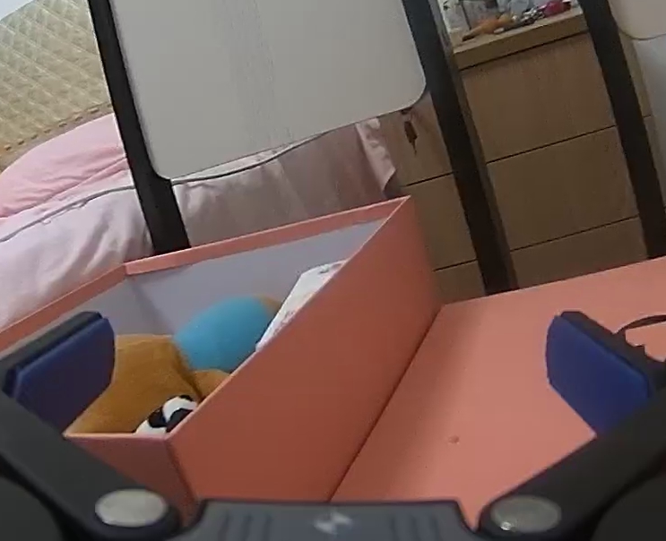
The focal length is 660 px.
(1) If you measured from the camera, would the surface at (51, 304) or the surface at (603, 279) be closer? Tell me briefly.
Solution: The surface at (603, 279), I think.
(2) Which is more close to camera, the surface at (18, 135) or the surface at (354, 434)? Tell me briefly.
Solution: The surface at (354, 434) is nearer the lens.
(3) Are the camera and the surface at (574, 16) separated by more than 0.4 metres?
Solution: Yes.
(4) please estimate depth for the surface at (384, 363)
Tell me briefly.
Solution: It's 0.40 metres away.
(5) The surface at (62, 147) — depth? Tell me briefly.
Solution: 1.18 metres, roughly.
